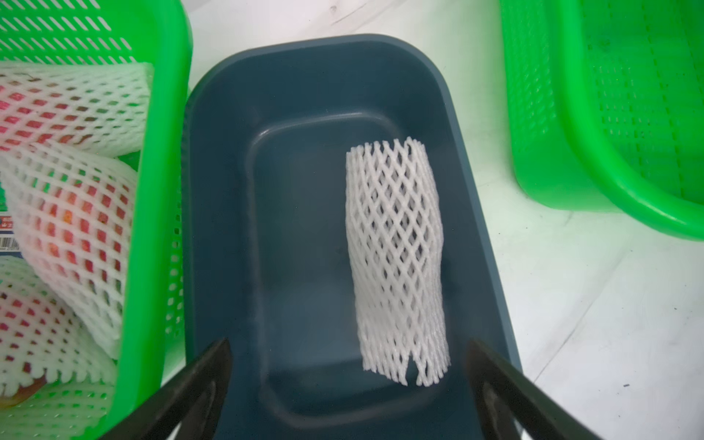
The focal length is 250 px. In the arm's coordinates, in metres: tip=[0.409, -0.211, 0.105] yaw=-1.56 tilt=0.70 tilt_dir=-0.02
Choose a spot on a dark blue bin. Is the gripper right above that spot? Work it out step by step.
Dark blue bin: pixel (287, 104)
Going straight down, the gripper lands at: (346, 315)
Error right in the image ≈ -0.045 m
Error up in the image ≈ 0.148 m
Image right, in the arm's axes = (cos(yaw), sin(yaw)) = (cos(-1.56), sin(-1.56)) = (0.011, -1.000)
Image up, in the arm's axes = (-sin(yaw), cos(yaw)) = (1.000, 0.011)
Move = error right × image right + error up × image up = -0.045 × (0.011, -1.000) + 0.148 × (1.000, 0.011) = (0.148, 0.047) m
New position = tip + move = (0.409, -0.211) + (0.148, 0.047) = (0.557, -0.164) m
Length of the move = √(0.148² + 0.047²) = 0.155 m
Lined up (within 0.02 m)? 0.155 ≥ 0.02, so no
